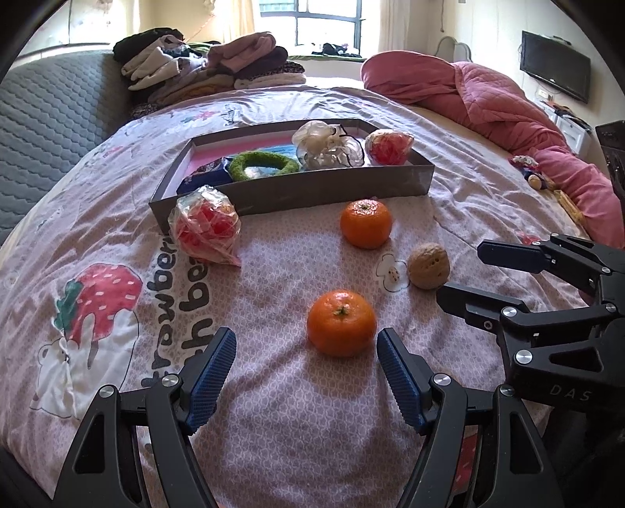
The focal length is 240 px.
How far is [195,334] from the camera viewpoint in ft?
0.455

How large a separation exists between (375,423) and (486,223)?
0.774 feet

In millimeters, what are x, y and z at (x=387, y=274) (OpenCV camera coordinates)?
(56, 5, 166)

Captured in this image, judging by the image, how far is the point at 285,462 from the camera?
3.51 inches

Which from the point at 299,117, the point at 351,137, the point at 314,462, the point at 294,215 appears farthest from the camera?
the point at 299,117

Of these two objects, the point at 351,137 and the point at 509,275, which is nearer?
the point at 509,275

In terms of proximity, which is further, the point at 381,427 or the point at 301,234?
the point at 301,234

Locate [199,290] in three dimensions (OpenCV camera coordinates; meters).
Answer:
(-0.078, 0.016, 0.159)

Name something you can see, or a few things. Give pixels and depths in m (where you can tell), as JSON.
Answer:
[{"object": "walnut", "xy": [429, 265], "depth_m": 0.151}, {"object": "shallow grey box", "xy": [331, 187], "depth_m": 0.222}, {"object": "red wrapped ball", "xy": [391, 146], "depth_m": 0.236}, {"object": "green ring", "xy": [263, 161]}, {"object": "patterned pink bedspread", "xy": [273, 410], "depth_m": 0.106}, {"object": "pink quilt", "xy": [488, 105]}]

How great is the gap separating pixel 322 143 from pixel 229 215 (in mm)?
168

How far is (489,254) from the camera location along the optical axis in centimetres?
14.4

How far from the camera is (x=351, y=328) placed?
0.389 feet

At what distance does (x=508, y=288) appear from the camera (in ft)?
0.509

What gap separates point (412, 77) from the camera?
63.1 centimetres

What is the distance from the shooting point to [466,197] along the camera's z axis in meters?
0.257

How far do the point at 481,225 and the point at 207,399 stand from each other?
27.8 centimetres

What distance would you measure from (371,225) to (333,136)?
164 millimetres

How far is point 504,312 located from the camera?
0.083 meters
